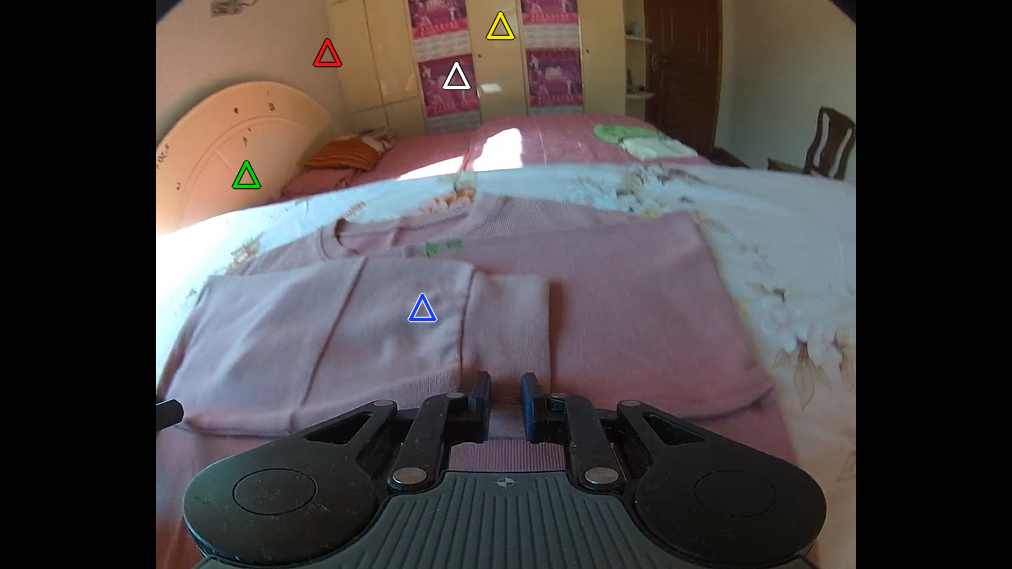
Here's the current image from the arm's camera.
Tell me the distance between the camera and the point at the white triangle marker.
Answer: approximately 1.9 metres
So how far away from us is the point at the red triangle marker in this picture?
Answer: approximately 1.5 metres
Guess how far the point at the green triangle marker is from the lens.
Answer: approximately 1.0 metres
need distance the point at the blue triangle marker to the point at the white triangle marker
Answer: approximately 2.3 metres
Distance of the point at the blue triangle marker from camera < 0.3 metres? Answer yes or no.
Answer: yes
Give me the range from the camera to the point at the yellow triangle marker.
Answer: approximately 1.6 metres
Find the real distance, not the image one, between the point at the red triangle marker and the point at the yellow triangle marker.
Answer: approximately 1.2 metres
